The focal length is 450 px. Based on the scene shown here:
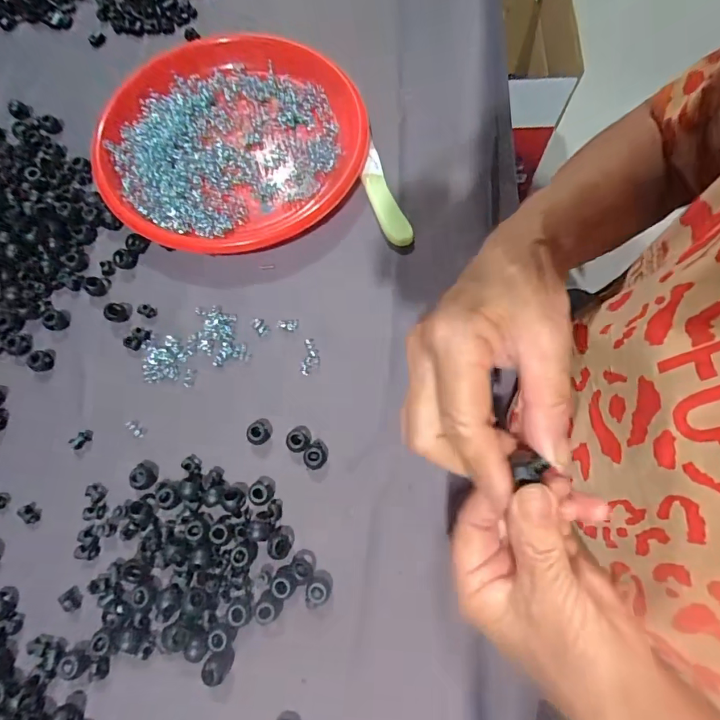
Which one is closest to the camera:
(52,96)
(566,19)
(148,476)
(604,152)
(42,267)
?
(604,152)

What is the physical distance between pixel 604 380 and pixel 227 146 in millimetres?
356

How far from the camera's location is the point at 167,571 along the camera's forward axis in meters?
0.289

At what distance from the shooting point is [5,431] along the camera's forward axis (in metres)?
0.326

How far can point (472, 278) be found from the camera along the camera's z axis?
0.202 m

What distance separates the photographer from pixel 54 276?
1.181 ft

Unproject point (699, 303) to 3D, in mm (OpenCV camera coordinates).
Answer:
(153, -26, 203)

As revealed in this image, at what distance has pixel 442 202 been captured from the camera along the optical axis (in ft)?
1.246

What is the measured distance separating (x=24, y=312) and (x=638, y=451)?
42.8cm

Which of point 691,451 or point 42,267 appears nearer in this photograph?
point 691,451

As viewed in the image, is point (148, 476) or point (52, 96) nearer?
point (148, 476)

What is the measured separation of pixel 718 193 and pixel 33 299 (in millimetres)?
454

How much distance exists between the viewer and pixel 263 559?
0.297 metres

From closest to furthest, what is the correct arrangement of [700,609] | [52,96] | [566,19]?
[700,609]
[52,96]
[566,19]

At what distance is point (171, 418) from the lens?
327 mm

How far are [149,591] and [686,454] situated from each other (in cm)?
30.8

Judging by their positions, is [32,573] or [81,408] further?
[81,408]

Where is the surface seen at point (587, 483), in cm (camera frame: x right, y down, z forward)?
(13.9, 7.5, 27.5)

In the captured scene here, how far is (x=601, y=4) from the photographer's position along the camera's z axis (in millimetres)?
503

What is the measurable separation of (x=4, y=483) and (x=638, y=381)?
15.98 inches

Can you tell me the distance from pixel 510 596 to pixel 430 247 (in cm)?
25.4

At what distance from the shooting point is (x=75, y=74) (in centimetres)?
44.8

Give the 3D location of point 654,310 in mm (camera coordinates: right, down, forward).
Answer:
(147, -25, 226)
